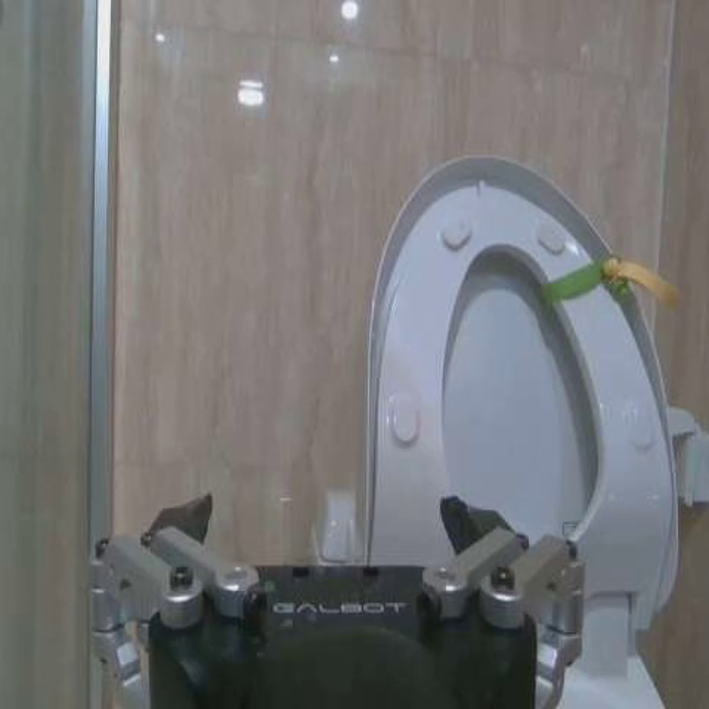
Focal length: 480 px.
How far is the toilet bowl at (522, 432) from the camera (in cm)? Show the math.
Real size ≈ 38.0 cm
Edges: (368, 427), (669, 437)
Size in pixels = √((669 - 368)² + (437 - 427)²) = 301 px
Depth = focal length × real size / size in pixels = 480 × 38.0 / 301 = 60.6 cm
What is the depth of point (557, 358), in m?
0.652
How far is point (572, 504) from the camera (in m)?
0.644
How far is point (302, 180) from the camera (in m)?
0.881
